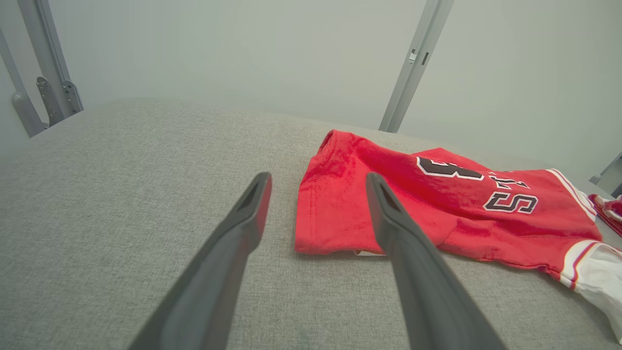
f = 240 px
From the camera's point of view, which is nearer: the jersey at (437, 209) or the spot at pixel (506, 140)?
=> the jersey at (437, 209)
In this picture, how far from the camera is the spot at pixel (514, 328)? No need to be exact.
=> 19 centimetres
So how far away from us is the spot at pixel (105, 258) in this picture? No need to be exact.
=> 17 centimetres
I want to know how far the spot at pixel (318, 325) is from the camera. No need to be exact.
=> 17 centimetres
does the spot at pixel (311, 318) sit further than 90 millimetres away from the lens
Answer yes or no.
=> yes
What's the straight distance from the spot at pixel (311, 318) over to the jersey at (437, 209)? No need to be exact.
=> 19 centimetres
